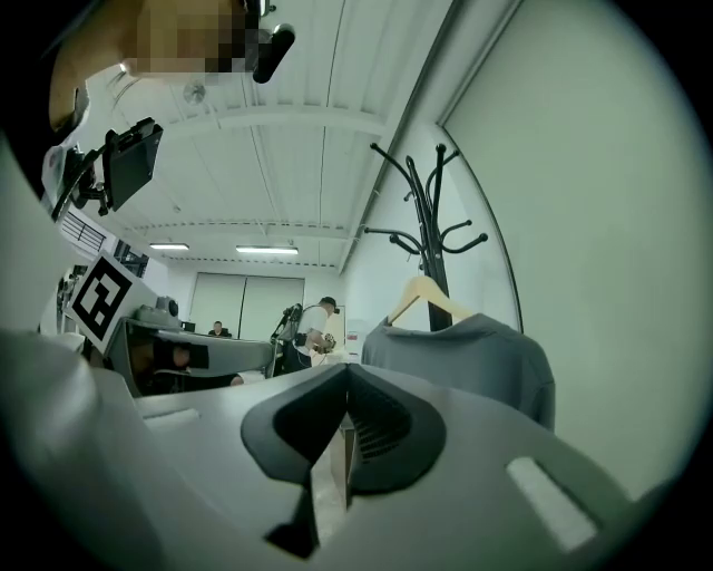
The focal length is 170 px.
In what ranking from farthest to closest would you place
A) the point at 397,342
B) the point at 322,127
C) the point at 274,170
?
the point at 274,170, the point at 322,127, the point at 397,342

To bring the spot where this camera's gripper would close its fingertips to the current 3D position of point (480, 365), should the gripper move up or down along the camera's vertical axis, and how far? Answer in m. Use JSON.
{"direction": "down", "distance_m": 0.069}

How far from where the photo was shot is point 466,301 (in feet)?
2.20

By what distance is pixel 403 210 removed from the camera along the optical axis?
1.32 meters

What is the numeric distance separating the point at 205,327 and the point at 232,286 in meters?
1.42

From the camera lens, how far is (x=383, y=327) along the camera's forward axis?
0.42m

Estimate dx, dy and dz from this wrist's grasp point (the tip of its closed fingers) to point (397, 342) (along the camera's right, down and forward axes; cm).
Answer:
(10.1, 8.4, 26.1)

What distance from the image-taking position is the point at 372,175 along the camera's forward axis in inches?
64.07

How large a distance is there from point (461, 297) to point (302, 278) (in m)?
4.35

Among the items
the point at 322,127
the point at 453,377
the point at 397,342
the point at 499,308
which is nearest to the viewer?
the point at 453,377

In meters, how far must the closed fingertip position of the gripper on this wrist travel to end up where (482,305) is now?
0.71

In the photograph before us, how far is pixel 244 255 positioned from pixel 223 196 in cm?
231.7

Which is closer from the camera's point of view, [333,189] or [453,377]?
[453,377]

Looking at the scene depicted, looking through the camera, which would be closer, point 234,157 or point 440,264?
point 440,264

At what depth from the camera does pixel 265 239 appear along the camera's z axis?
124.63 inches

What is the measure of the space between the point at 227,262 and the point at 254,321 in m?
1.94

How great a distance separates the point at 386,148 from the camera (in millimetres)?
1307

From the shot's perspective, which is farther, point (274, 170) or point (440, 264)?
point (274, 170)

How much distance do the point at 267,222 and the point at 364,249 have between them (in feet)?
5.75

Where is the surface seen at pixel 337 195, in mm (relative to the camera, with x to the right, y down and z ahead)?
(-266, -1211, 2167)

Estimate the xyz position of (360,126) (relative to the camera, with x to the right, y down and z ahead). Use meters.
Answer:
(0.035, -1.305, 1.101)

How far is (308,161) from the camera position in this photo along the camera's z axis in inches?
63.46

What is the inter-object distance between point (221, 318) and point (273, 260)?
2237 mm

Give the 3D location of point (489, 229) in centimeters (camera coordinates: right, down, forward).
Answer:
(63.5, -25.7, 65.8)

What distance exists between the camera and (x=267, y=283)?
446.9cm

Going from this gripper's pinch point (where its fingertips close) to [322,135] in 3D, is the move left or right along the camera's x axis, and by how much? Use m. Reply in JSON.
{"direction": "left", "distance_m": 0.326}

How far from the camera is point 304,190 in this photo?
2.04m
